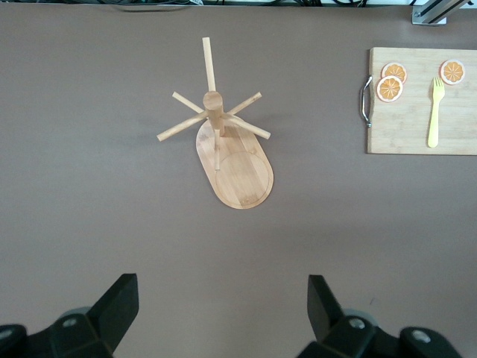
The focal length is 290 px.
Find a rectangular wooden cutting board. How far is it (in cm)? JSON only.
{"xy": [398, 130], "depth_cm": 65.4}
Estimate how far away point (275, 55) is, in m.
0.649
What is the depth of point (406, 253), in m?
0.683
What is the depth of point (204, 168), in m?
0.640
